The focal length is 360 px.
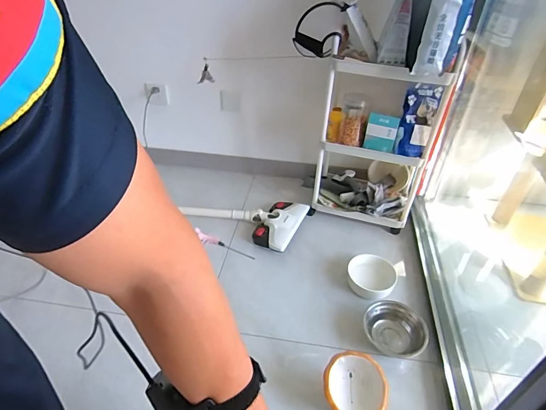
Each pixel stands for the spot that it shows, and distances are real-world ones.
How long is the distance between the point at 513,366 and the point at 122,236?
3.716 ft

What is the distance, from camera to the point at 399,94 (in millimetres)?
1222

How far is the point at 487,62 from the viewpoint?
3.379 feet

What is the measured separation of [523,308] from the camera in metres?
1.127

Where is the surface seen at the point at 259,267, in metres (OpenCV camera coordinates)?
(-0.046, 0.215, 1.233)

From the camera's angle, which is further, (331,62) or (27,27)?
(331,62)

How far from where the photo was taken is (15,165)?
0.167m

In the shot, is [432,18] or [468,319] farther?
[468,319]

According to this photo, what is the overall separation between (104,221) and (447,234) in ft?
5.070

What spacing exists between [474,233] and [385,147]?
609 mm

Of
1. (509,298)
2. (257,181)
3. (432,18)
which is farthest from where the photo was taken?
(257,181)

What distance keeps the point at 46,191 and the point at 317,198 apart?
4.191ft

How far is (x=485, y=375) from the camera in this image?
3.089ft

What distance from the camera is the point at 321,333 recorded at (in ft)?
3.441

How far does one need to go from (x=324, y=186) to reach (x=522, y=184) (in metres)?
0.826

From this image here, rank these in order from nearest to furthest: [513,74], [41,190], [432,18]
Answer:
1. [41,190]
2. [432,18]
3. [513,74]

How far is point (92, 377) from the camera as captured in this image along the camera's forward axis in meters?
0.937

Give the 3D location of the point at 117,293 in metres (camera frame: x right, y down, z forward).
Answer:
(-0.116, 0.066, 0.268)

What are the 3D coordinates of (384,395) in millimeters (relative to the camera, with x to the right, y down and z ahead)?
(252, 432, 816)

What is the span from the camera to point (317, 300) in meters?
1.131

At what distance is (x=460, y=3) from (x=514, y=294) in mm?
893

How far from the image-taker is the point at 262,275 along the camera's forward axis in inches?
47.49

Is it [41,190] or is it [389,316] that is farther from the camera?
[389,316]
